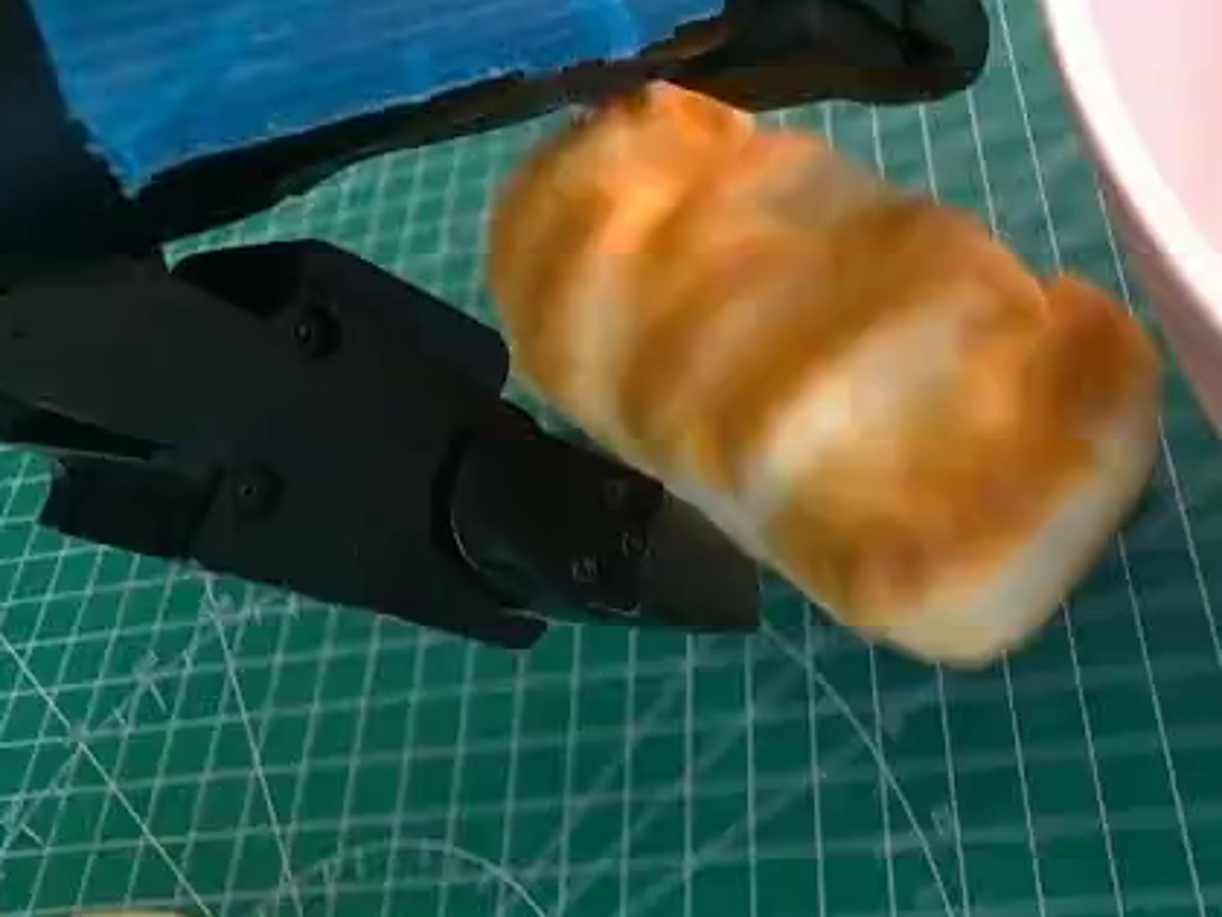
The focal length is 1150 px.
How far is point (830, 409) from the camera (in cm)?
14.5
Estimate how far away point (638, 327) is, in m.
0.162
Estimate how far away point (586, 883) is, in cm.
16.4
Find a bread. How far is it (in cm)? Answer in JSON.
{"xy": [915, 420], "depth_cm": 14.5}
